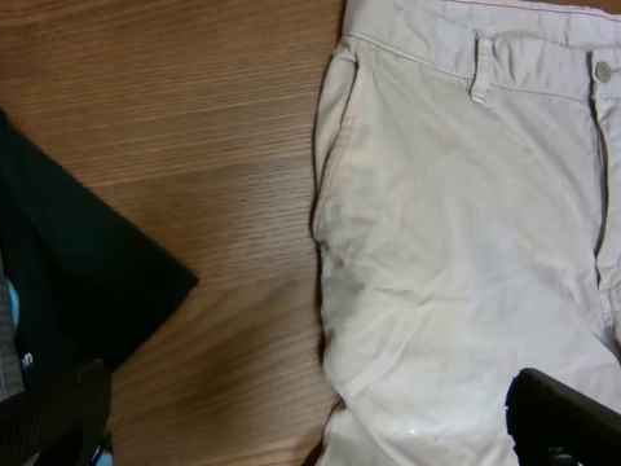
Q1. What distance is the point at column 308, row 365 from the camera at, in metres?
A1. Around 0.322 m

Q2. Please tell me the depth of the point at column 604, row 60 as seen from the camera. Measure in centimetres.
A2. Around 35.0 cm

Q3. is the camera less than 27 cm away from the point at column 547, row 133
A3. No

